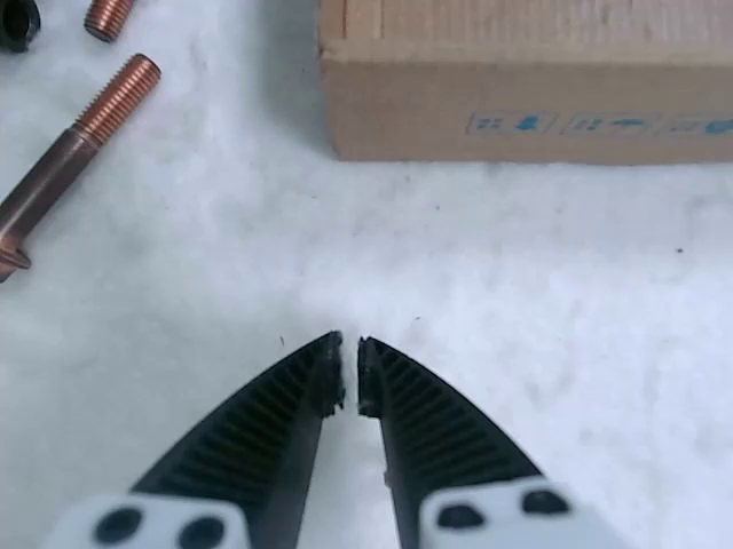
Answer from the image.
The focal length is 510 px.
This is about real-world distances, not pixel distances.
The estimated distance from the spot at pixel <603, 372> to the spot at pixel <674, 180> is 7 centimeters.
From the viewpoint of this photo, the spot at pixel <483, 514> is 8 centimeters away.
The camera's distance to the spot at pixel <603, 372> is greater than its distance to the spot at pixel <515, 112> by 3 centimeters.
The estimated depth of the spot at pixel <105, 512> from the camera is 7 centimeters.
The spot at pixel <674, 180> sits 17 centimeters from the camera.
